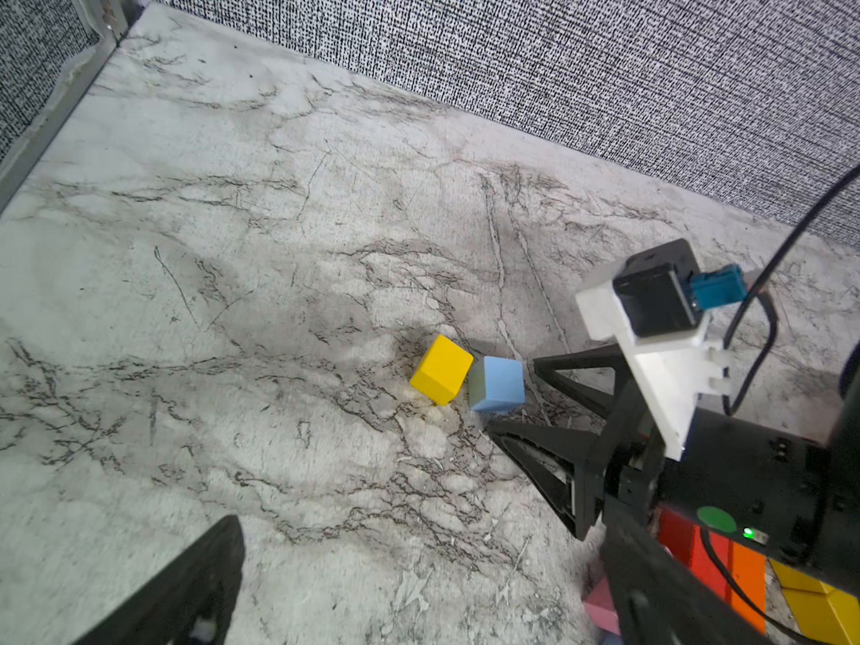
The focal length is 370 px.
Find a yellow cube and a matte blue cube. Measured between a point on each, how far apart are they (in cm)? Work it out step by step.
Yellow cube: pixel (443, 367), depth ≈ 23.7 cm
Matte blue cube: pixel (494, 379), depth ≈ 24.3 cm
Difference across the image ≈ 3.5 cm
Depth difference = 24.3 - 23.7 = 0.6 cm
Distance = √(difference across the image² + depth difference²) = √(3.5² + 0.6²) = 3.6 cm
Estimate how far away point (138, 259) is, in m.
0.234
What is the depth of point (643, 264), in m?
0.153
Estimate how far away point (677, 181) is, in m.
0.482
